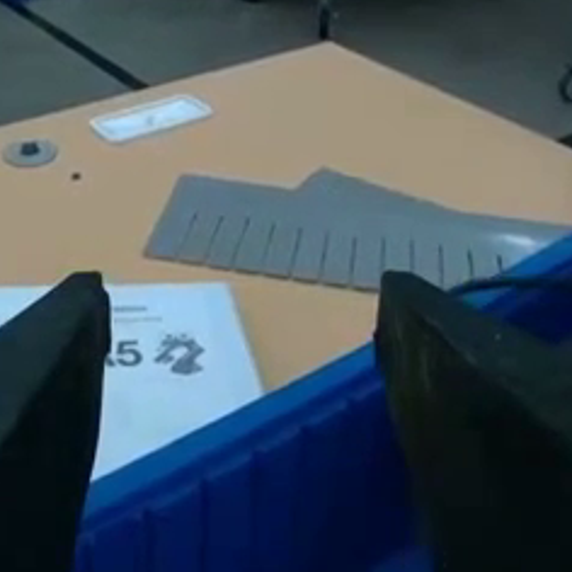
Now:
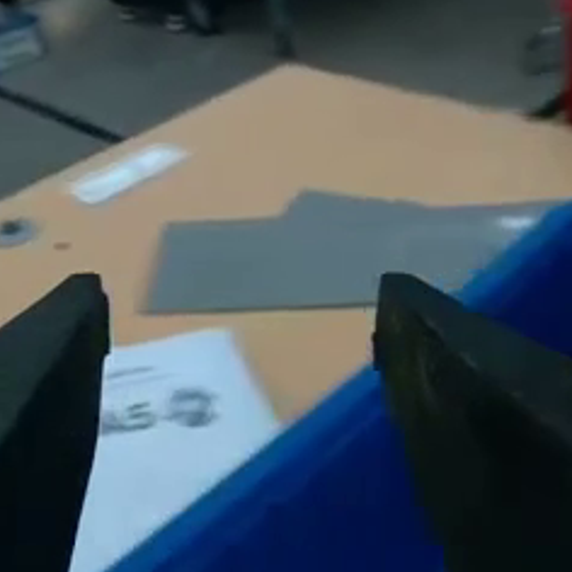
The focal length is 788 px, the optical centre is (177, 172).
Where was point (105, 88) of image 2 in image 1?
[137, 33]
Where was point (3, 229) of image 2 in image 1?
[20, 148]
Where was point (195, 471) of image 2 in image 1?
[172, 415]
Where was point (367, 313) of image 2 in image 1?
[367, 300]
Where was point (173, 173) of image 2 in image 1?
[196, 127]
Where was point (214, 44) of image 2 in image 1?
[254, 10]
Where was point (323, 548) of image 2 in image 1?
[294, 508]
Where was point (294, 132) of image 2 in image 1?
[324, 110]
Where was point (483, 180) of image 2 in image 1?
[503, 193]
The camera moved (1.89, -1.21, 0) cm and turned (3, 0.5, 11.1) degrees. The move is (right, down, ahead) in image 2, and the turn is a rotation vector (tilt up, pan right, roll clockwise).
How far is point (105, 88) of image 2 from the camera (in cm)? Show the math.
In image 1: (137, 33)
Lens distortion: small
Without the rotation = (137, 33) rotated by (-3, -0.5, -11.1) degrees = (109, 86)
Shift in x = 109 - 105 = 4 px, too small to triangulate
Depth by eye ~ 351.9 cm
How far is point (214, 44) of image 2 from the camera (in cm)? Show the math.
In image 1: (254, 10)
Lens distortion: small
Without the rotation = (254, 10) rotated by (-3, -0.5, -11.1) degrees = (218, 41)
Shift in x = 218 - 214 = 4 px, too small to triangulate
Depth by eye ~ 379.0 cm
